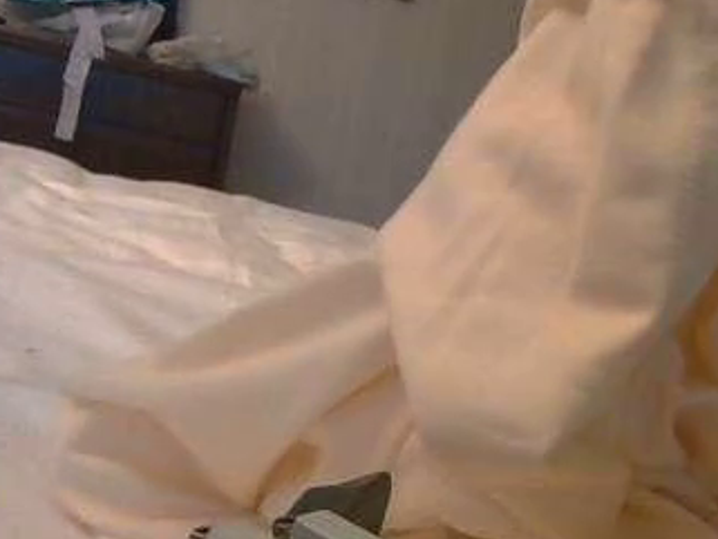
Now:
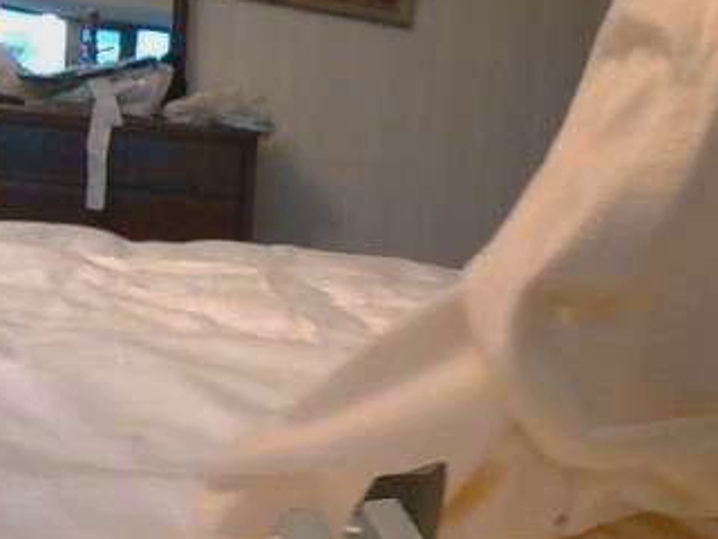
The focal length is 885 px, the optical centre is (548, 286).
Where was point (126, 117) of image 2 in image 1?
[109, 51]
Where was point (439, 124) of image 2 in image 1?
[427, 100]
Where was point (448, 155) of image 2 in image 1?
[432, 133]
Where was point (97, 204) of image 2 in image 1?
[66, 134]
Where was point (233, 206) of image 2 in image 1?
[208, 155]
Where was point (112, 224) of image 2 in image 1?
[76, 154]
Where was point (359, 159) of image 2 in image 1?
[341, 126]
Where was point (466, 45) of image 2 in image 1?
[464, 26]
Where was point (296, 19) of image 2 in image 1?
out of view
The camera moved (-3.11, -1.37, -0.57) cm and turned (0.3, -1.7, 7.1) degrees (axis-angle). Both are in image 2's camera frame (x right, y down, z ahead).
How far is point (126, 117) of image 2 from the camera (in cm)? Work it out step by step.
Same point in image 1: (109, 51)
Lens distortion: small
Corrected for the turn = (109, 51) rotated by (-0.3, 1.7, -7.1) degrees = (117, 113)
Disparity in x = 117 − 126 = -9 px, too small to triangulate
Depth ≈ 284.2 cm
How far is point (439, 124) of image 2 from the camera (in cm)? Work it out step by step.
Same point in image 1: (427, 100)
Lens distortion: small
Corrected for the turn = (427, 100) rotated by (-0.3, 1.7, -7.1) degrees = (432, 120)
Disparity in x = 432 − 439 = -7 px, too small to triangulate
Depth ≈ 374.2 cm
